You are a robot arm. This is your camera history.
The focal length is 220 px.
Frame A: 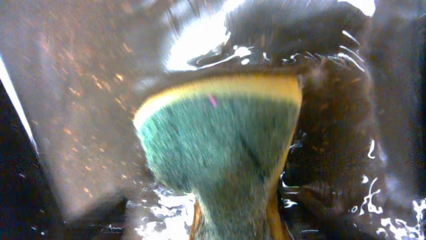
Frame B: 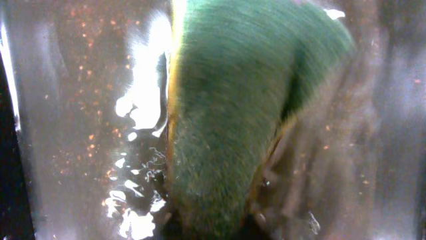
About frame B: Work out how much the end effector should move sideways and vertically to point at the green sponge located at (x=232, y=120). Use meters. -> 0.009 m to the right / 0.035 m up
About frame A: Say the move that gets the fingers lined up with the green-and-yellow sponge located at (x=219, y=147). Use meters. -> 0.003 m to the right / 0.031 m up
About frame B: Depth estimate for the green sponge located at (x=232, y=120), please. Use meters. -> 0.085 m
